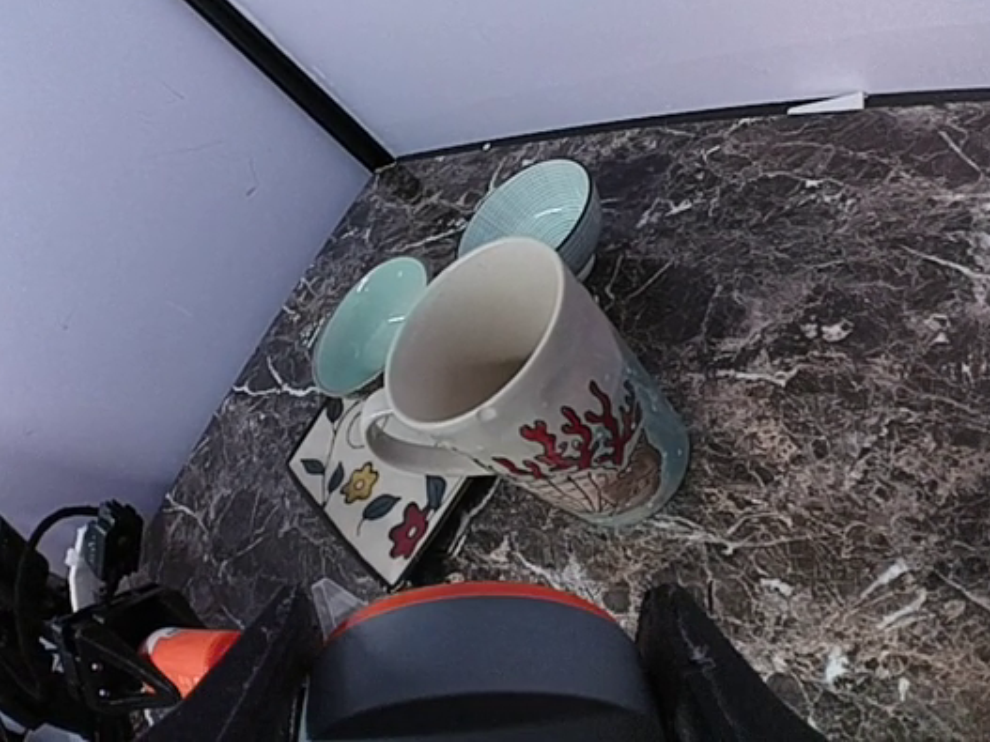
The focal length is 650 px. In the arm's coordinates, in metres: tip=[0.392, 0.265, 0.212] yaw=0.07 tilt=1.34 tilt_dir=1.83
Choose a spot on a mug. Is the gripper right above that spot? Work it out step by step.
Mug: pixel (481, 367)
Where the gripper would land: (480, 619)
Error right in the image ≈ -0.082 m
Error up in the image ≈ 0.171 m
Image right, in the arm's axes = (cos(yaw), sin(yaw)) = (cos(0.07), sin(0.07)) = (0.998, 0.070)
Image up, in the arm's axes = (-sin(yaw), cos(yaw)) = (-0.070, 0.998)
Move = error right * image right + error up * image up = -0.082 * (0.998, 0.070) + 0.171 * (-0.070, 0.998) = (-0.094, 0.165) m
Goal = tip + move = (0.392, 0.265) + (-0.094, 0.165) = (0.298, 0.430) m
Length of the move = sqrt((-0.094)^2 + 0.165^2) = 0.190 m
Lined up (within 0.02 m)? 0.190 >= 0.02, so no
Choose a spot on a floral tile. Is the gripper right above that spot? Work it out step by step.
Floral tile: pixel (380, 508)
Where the gripper would land: (480, 619)
Error right in the image ≈ -0.236 m
Error up in the image ≈ 0.179 m
Image right, in the arm's axes = (cos(yaw), sin(yaw)) = (cos(0.07), sin(0.07)) = (0.998, 0.070)
Image up, in the arm's axes = (-sin(yaw), cos(yaw)) = (-0.070, 0.998)
Move = error right * image right + error up * image up = -0.236 * (0.998, 0.070) + 0.179 * (-0.070, 0.998) = (-0.248, 0.162) m
Goal = tip + move = (0.392, 0.265) + (-0.248, 0.162) = (0.144, 0.427) m
Length of the move = sqrt((-0.248)^2 + 0.162^2) = 0.296 m
Lined up (within 0.02 m)? 0.296 >= 0.02, so no
